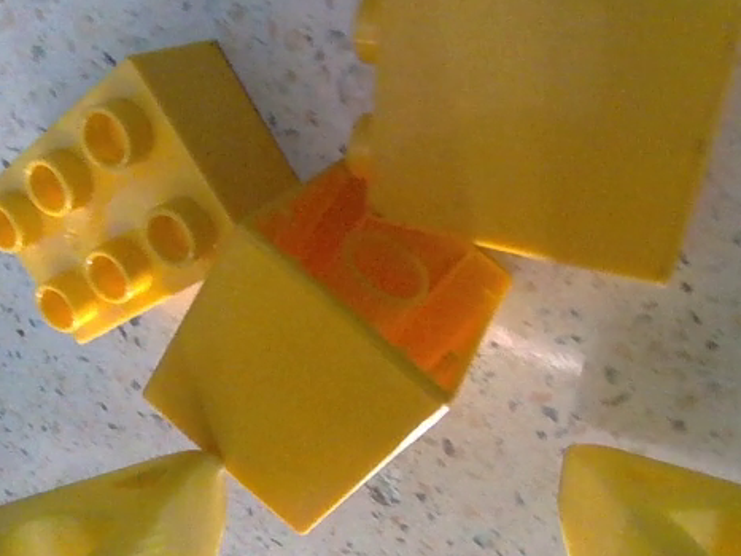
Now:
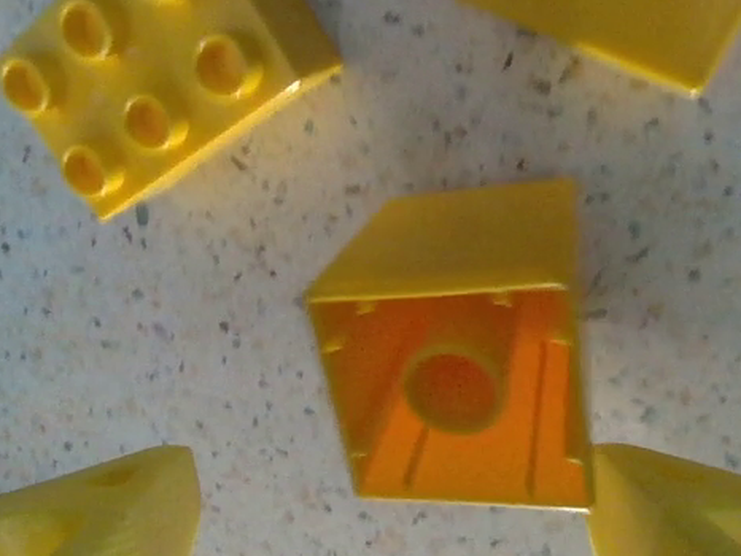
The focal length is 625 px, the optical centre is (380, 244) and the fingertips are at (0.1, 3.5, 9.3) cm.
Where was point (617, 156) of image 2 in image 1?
[587, 299]
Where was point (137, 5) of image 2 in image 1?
[94, 168]
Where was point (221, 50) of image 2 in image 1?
[169, 221]
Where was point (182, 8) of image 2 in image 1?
[134, 172]
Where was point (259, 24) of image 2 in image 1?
[209, 191]
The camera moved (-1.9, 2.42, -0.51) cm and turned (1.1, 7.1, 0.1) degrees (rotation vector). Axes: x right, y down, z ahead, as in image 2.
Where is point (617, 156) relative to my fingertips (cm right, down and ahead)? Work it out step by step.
In image 1: (587, 299)
Lens distortion: small
With the camera's turn undone = (587, 299) rotated by (-1.1, -7.1, -0.1) degrees = (504, 309)
Parallax in y = 309 - 156 = 153 px
Pixels from centre = 309 - 244 = 65 px
Depth = (focal length · move down - pixels from centre · move ahead) / parallax = (625 · 2.42 - 65 · (-0.51)) / 153 = (1512.5 - (-33.15)) / 153 = 1545.65 / 153 = 10.1 cm
Right of the camera = (x - centre x) · depth / focal length = (617 - 380) · 10.1 / 625 = 3.8 cm
Down from the camera = (y - centre y) · depth / focal length = (156 - 244) · 10.1 / 625 = -1.4 cm
From the fingertips = (right, down, depth) - fingertips = (3.8, -1.4, 10.1) - (0.1, 3.5, 9.3) = (3.7, -4.9, 0.8) cm
Between the fingers? no
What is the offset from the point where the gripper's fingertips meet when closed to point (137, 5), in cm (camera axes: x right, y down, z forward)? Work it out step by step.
In image 1: (94, 168)
Lens distortion: small
With the camera's turn undone = (94, 168) rotated by (-1.1, -7.1, -0.1) degrees = (-5, 176)
Parallax in y = 176 - 5 = 171 px
Pixels from centre = 176 - 244 = -68 px
Depth = (focal length · move down - pixels from centre · move ahead) / parallax = (625 · 2.42 - (-68) · (-0.51)) / 171 = (1512.5 - 34.68) / 171 = 1477.82 / 171 = 8.6 cm
Right of the camera = (x - centre x) · depth / focal length = (137 - 380) · 8.6 / 625 = -3.3 cm
Down from the camera = (y - centre y) · depth / focal length = (5 - 244) · 8.6 / 625 = -3.3 cm
From the fingertips = (right, down, depth) - fingertips = (-3.3, -3.3, 8.6) - (0.1, 3.5, 9.3) = (-3.4, -6.8, -0.7) cm
Between the fingers? no
